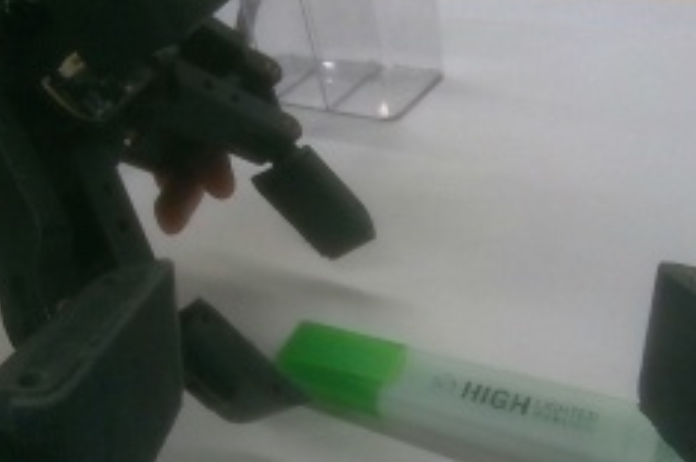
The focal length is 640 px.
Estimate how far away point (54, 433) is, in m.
0.062
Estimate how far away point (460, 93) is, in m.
0.348
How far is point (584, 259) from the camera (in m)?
0.237
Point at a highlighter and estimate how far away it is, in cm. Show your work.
Location: (573, 433)
Endpoints: (472, 449), (496, 372)
Apparent size = √((496 - 472)² + (449 - 372)²) = 81 px
Real size ≈ 2.3 cm
Distance from the camera = focal length × real size / apparent size = 640 × 2.3 / 81 = 18.2 cm
